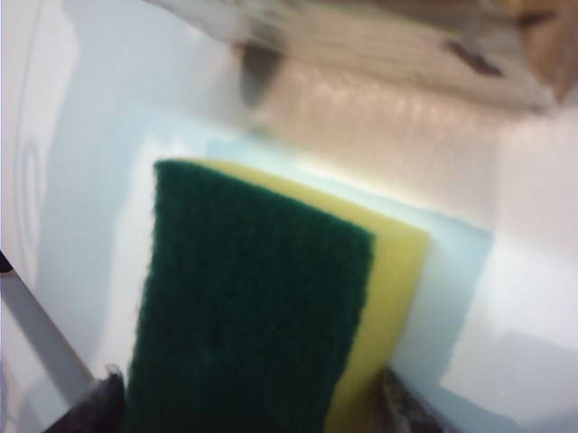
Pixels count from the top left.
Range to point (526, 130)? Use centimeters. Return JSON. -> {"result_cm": 7.7}
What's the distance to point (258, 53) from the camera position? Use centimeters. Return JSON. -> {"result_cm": 11.8}
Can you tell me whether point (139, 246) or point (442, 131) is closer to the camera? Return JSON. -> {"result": "point (442, 131)"}
